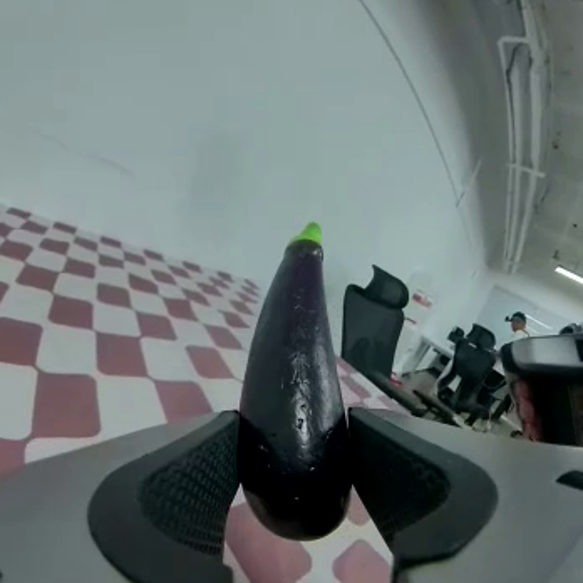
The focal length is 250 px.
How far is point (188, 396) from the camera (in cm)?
30.2
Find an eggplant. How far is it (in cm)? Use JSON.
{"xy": [292, 454], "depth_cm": 9.1}
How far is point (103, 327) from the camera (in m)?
0.321
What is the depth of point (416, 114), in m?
1.101
